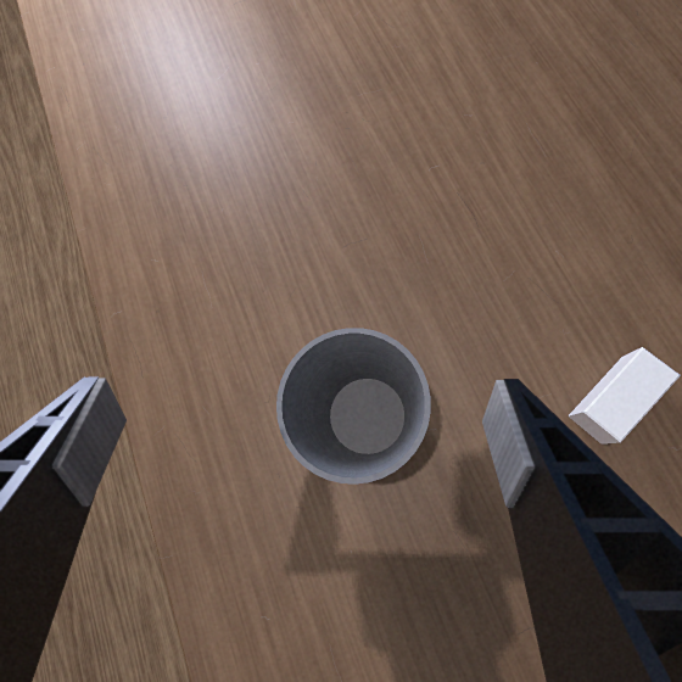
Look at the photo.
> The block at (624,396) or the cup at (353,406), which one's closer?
The block.
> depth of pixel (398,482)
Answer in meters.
0.298m.
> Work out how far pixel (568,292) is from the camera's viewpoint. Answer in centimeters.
31.1cm.
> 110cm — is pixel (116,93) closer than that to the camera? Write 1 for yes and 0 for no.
1
